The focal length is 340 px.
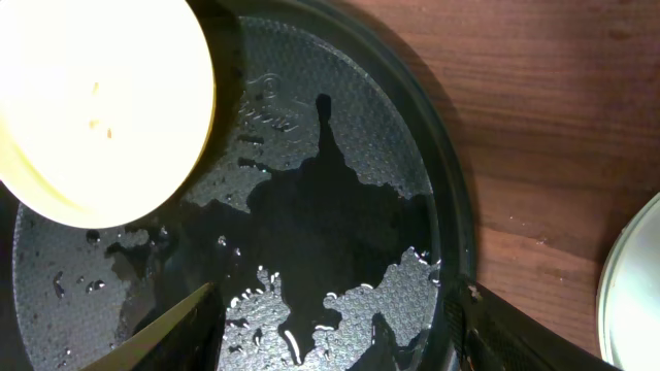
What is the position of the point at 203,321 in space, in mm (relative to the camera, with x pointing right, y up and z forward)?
(-30, -33, 81)

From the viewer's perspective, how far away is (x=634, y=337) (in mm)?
166

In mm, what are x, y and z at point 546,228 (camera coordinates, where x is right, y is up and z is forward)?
(121, -24, 184)

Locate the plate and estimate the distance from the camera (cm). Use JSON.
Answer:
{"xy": [94, 94], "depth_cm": 25.0}

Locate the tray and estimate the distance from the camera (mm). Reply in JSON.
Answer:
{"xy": [310, 196], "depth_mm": 214}

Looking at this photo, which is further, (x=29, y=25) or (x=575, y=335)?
(x=29, y=25)

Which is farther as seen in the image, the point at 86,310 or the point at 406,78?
the point at 86,310

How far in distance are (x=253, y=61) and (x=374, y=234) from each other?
14.4 centimetres

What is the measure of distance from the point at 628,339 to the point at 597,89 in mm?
131

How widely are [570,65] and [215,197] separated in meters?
0.23

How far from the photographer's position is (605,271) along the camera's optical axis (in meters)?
0.17

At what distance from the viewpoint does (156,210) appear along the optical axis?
242mm

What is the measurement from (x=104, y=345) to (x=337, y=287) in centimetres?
18.2

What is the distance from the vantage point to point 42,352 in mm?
255

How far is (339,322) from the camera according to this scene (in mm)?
203

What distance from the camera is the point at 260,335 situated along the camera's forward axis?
0.703 ft

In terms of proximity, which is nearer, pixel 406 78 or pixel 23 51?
pixel 406 78

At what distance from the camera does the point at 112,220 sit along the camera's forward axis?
0.767 feet

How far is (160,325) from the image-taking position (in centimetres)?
6.9
